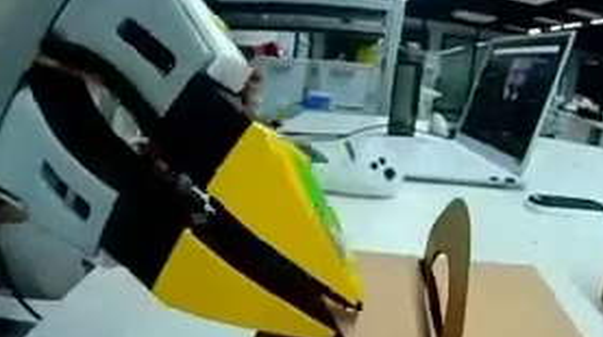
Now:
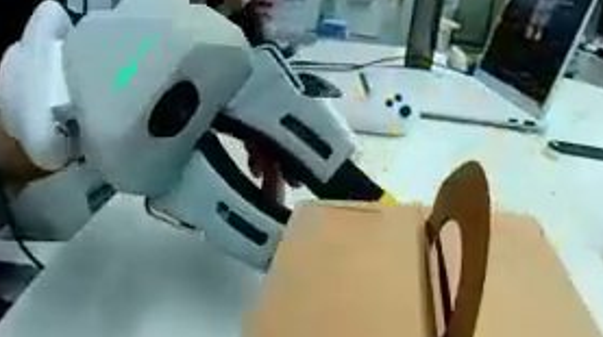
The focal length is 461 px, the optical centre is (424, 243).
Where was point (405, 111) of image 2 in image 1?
[390, 174]
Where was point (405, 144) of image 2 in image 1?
[392, 205]
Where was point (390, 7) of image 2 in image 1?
[373, 78]
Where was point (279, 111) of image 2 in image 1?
moved
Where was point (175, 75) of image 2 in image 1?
moved
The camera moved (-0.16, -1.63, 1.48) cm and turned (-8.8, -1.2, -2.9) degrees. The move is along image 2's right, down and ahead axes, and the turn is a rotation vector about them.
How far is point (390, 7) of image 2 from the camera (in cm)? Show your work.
In image 1: (373, 78)
Lens distortion: too large to triangulate
Depth ~ 201.4 cm
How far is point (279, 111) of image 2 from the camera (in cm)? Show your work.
In image 1: it moved, so can't triangulate
Depth ~ 18.6 cm
